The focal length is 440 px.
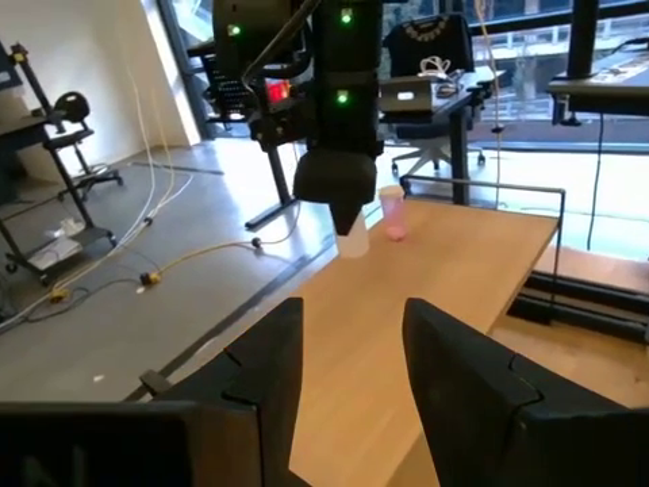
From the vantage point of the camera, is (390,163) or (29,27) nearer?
(390,163)

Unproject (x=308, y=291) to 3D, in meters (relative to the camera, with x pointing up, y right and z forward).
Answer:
(-0.051, -0.017, 0.460)

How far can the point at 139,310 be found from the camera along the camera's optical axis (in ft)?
7.787

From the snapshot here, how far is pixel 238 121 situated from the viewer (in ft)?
8.305

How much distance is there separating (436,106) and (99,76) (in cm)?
386.4

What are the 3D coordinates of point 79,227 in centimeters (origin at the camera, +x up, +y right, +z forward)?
(11.6, -183.1, 320.0)

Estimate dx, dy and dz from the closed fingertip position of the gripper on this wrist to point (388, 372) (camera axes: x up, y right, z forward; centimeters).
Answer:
(-8.1, 4.2, 23.3)

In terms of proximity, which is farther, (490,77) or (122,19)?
(122,19)

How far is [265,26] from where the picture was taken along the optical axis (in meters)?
0.338

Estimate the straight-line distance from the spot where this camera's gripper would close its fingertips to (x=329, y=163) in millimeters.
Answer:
247

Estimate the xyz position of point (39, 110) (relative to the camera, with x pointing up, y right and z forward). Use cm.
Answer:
(82.5, -176.5, 265.1)

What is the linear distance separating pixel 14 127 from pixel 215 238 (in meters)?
1.342

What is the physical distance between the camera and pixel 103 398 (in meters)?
1.831

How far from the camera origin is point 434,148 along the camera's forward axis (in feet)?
9.348

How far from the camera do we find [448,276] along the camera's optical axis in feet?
1.432

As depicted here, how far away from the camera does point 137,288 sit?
8.485ft

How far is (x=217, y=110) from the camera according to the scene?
2.567m

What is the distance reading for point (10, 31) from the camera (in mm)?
3694

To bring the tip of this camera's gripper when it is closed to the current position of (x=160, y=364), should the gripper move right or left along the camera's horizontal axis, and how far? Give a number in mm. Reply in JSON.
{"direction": "left", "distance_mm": 756}

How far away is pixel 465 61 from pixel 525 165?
0.881 meters

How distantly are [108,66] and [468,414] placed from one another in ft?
17.113

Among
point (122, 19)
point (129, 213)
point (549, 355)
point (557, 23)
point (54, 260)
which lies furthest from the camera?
point (122, 19)

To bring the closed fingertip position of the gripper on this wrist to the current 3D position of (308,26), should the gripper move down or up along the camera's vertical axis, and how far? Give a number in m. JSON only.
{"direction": "up", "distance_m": 0.194}

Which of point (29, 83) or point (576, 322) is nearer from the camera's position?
point (576, 322)

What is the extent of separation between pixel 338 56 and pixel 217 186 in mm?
3714

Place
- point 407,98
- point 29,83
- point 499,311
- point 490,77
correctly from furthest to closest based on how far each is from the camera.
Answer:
1. point 29,83
2. point 490,77
3. point 407,98
4. point 499,311

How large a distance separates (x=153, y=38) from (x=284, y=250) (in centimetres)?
313.8
